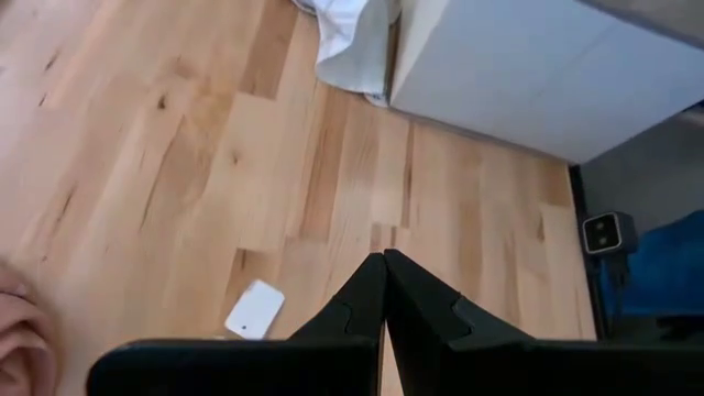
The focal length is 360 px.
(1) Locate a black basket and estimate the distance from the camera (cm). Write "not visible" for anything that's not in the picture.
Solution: not visible
(2) Where in the image can you see the small white tag? Write "not visible" for anything that's not in the picture.
Solution: (254, 309)
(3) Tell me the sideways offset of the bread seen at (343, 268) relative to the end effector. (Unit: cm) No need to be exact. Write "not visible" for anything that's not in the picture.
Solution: not visible
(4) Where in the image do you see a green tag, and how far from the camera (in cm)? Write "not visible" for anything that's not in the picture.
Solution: not visible
